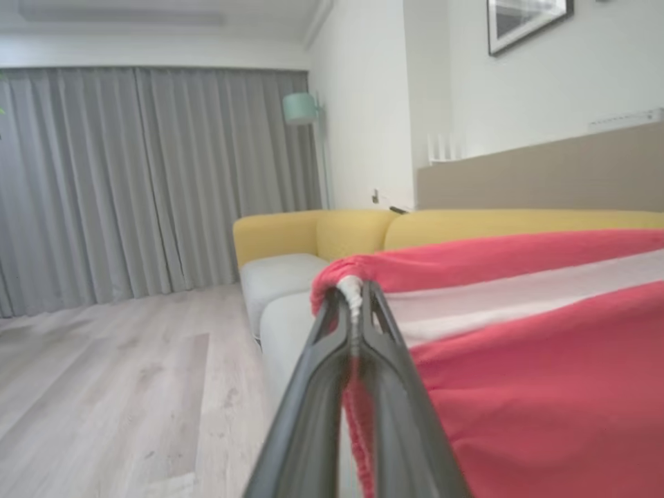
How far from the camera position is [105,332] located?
2328 millimetres

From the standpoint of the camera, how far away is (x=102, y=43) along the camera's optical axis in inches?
114.86

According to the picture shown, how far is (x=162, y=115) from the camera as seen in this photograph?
318.8 cm

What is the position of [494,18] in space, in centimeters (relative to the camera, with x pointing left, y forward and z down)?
(-73.8, 151.0, -105.4)

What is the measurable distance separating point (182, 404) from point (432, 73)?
198.8 cm

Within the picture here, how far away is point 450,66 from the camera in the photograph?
6.041ft

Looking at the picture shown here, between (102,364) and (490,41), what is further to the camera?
(102,364)

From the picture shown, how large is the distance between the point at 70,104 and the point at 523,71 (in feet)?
11.284

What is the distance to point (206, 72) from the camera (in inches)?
128.87

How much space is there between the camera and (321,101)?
10.614 ft

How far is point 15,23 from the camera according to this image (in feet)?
8.784

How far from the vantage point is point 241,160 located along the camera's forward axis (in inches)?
135.06

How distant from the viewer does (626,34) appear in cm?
101.9

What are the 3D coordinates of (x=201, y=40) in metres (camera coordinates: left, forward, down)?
(1.175, 3.154, -1.886)

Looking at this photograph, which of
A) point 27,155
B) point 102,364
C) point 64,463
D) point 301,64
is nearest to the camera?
point 64,463

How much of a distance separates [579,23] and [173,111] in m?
3.150

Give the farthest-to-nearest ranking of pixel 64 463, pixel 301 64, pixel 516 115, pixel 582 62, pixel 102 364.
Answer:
pixel 301 64, pixel 102 364, pixel 516 115, pixel 582 62, pixel 64 463

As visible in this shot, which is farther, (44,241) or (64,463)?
(44,241)

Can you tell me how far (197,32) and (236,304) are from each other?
8.110ft

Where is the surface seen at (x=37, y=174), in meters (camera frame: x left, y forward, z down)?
(2.479, 2.927, -0.627)

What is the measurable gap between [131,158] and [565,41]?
10.806 ft

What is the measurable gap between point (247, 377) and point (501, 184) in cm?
134.2

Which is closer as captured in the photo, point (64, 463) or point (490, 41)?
point (64, 463)
